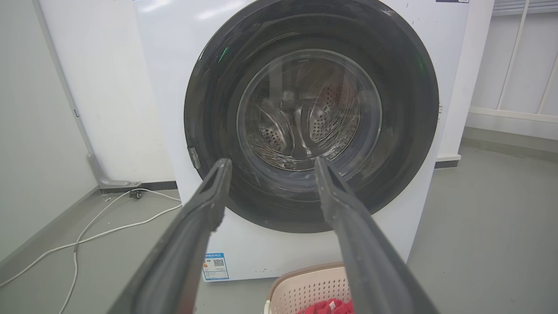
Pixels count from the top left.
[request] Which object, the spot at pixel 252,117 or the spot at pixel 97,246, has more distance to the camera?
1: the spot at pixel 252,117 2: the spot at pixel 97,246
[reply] 2: the spot at pixel 97,246
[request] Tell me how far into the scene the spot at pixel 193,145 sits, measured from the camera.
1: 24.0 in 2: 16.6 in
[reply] 2: 16.6 in
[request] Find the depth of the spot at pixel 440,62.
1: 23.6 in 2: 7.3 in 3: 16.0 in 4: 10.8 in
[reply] 3: 16.0 in
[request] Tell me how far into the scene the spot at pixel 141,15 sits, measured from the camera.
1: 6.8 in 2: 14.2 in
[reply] 2: 14.2 in
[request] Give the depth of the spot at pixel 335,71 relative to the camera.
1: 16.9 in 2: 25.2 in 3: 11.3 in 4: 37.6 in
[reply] 1: 16.9 in
